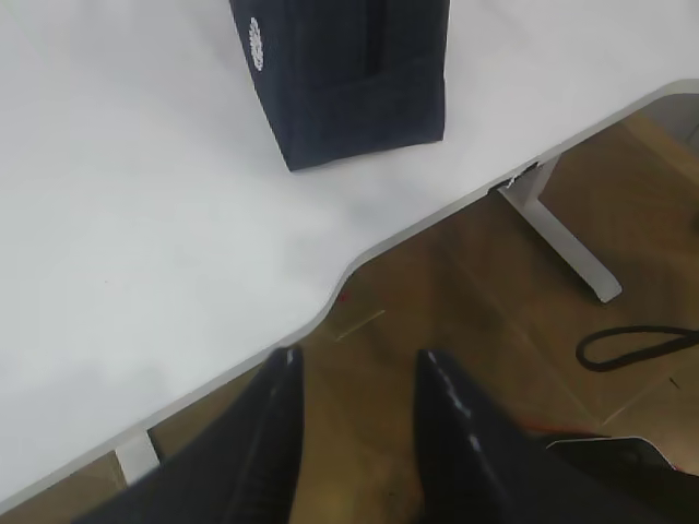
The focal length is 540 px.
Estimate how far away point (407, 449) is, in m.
0.98
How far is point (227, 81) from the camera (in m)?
0.45
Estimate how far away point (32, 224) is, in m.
0.38
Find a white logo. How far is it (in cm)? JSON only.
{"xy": [256, 37], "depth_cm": 35.6}
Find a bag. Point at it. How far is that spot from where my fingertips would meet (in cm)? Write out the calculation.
Where the fingertips would meet: at (359, 385), depth ≈ 12.0 cm
Bag: at (347, 71), depth ≈ 32.0 cm
Ahead = object depth − fingertip depth = 32.0 − 12.0 = 20.0 cm
Right of the fingertips ≈ -0.3 cm
Down from the fingertips ≈ -13.4 cm
Distance = √(ahead² + right² + down²) = √(20.0² + (-0.3)² + (-13.4)²) = 24.1 cm
